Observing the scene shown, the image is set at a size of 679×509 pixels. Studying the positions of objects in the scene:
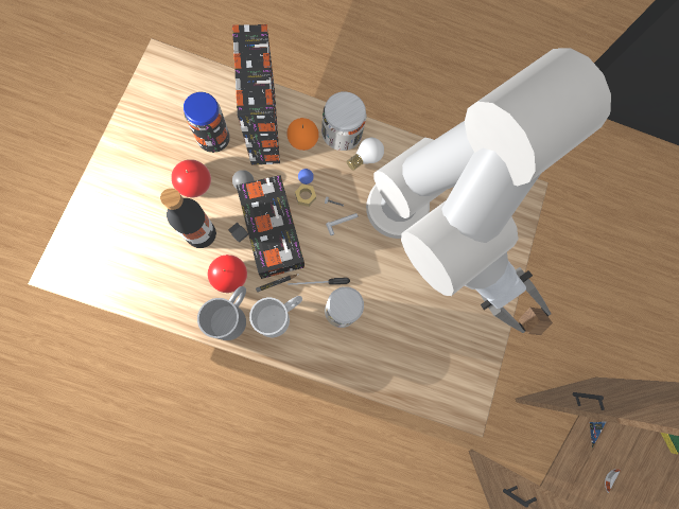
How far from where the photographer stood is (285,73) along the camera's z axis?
6.023 feet

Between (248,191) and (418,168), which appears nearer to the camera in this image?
(418,168)

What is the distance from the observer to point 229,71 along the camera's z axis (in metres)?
1.091

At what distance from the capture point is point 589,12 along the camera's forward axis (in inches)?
78.16

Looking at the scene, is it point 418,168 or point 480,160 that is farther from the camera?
point 418,168

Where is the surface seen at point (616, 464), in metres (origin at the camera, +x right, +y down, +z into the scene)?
(0.834, 0.633, 1.455)

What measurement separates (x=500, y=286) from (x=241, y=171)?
0.577 metres

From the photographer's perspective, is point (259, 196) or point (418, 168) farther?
point (259, 196)

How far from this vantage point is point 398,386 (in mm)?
977

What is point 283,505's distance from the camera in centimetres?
153.8

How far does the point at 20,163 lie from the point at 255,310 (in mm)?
1263

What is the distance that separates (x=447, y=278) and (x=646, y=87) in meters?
1.547

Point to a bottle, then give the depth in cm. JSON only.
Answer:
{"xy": [188, 218], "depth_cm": 85.1}

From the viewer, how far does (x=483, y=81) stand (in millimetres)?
1886

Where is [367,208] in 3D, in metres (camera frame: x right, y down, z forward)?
(0.058, -0.095, 1.023)

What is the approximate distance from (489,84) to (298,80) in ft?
2.387

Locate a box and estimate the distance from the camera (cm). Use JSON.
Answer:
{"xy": [271, 226], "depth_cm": 96.1}

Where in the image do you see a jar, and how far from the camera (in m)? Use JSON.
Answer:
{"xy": [206, 121], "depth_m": 0.921}

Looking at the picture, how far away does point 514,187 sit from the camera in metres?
0.524

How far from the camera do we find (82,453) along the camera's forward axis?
5.035 feet
